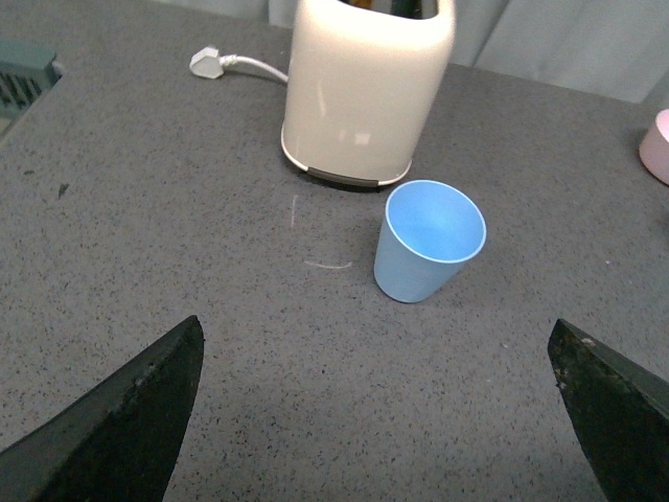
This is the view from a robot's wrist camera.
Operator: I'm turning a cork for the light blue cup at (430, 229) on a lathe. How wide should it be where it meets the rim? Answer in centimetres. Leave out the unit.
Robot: 7.5
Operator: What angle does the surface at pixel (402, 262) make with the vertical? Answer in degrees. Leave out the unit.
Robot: 9
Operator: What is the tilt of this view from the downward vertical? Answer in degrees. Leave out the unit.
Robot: 37
